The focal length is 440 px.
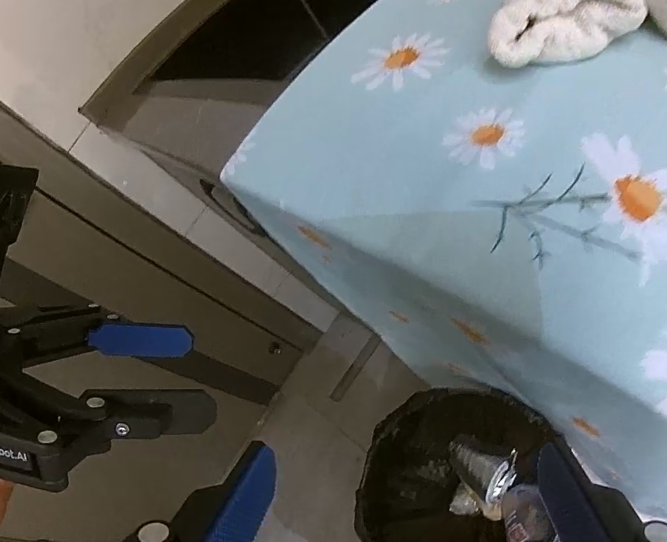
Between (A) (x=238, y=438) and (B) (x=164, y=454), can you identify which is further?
(A) (x=238, y=438)

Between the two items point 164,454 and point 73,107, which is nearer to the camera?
point 73,107

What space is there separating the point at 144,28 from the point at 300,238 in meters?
0.589

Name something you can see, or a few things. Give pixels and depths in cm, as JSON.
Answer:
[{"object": "grey cabinet", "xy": [56, 166], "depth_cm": 60.3}, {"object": "black-lined trash bin", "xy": [450, 395], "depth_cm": 45.9}]

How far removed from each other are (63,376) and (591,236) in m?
0.888

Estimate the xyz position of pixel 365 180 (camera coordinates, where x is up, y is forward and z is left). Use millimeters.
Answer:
(45, 210, -15)

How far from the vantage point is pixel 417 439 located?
501mm

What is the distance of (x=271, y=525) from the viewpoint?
104.5 cm

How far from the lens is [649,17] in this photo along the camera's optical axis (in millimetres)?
176

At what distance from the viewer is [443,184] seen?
0.607 ft

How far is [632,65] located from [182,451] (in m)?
1.211

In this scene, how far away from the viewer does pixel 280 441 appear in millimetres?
1141

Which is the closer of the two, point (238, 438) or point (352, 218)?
point (352, 218)

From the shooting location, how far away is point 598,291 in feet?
0.423

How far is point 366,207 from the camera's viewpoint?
0.201 metres

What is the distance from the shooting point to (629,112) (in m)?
0.155

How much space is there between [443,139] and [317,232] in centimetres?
8.0

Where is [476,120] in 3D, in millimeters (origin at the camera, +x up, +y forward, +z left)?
(75, 194, -66)
